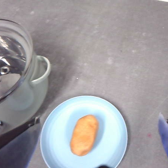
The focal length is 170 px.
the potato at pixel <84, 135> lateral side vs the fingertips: Left.
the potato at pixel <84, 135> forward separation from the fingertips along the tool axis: 18 centimetres.
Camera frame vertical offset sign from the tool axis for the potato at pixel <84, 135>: Down.
